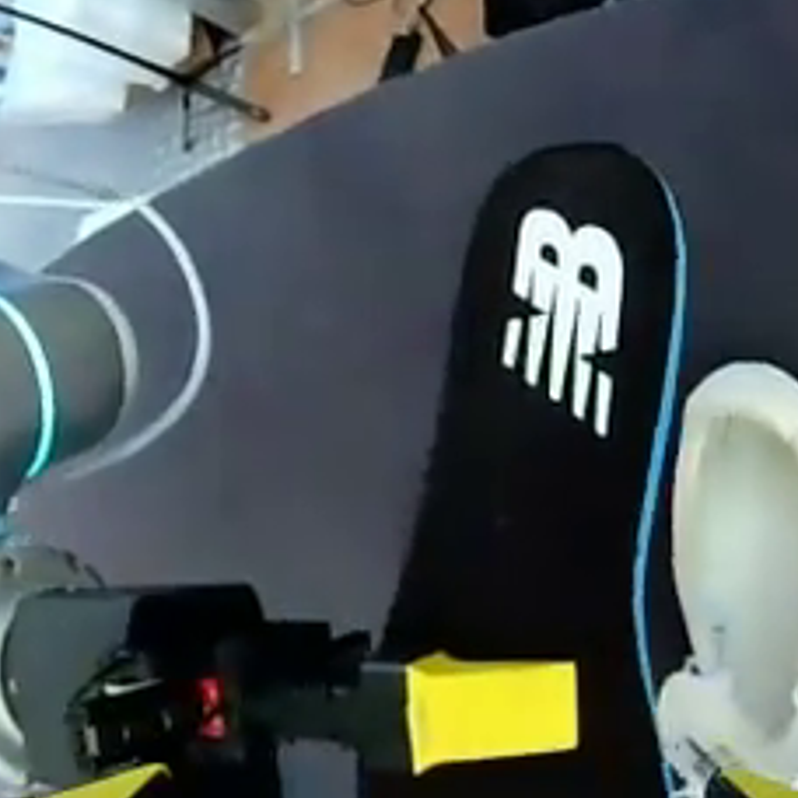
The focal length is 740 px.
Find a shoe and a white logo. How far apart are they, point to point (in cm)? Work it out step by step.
Shoe: at (771, 701), depth ≈ 30.8 cm
White logo: at (568, 271), depth ≈ 17.9 cm
Offset in the image plane ≈ 19.1 cm
Depth offset = 30.8 − 17.9 = 12.9 cm
Total distance = √(offset in the image plane² + depth offset²) = √(19.1² + 12.9²) = 23.0 cm
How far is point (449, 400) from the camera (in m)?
0.190
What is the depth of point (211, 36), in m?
1.784
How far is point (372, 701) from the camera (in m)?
0.171
